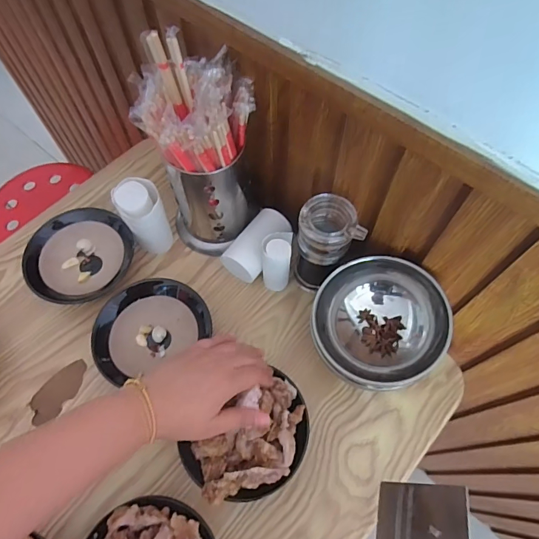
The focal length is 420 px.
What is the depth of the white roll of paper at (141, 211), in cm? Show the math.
Opposite edges: (125, 178), (166, 252)
True size ~ 11.3 cm
Size in the image = sqrt((166 - 125)**2 + (252 - 178)**2) = 85 px
Distance from the camera = focal length * true size / size in the image = 420 * 11.3 / 85 = 55.8 cm
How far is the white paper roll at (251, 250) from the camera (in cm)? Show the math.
Opposite edges: (284, 215), (231, 274)
True size ~ 10.6 cm
Size in the image = sqrt((284 - 231)**2 + (274 - 215)**2) = 79 px
Distance from the camera = focal length * true size / size in the image = 420 * 10.6 / 79 = 56.4 cm
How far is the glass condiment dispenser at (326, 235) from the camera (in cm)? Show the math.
Opposite edges: (356, 209), (294, 274)
True size ~ 10.5 cm
Size in the image = sqrt((356 - 294)**2 + (274 - 209)**2) = 90 px
Distance from the camera = focal length * true size / size in the image = 420 * 10.5 / 90 = 49.0 cm
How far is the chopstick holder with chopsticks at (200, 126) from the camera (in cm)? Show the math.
Opposite edges: (220, 50), (219, 256)
True size ~ 24.1 cm
Size in the image = sqrt((220 - 219)**2 + (256 - 50)**2) = 206 px
Distance from the camera = focal length * true size / size in the image = 420 * 24.1 / 206 = 49.1 cm
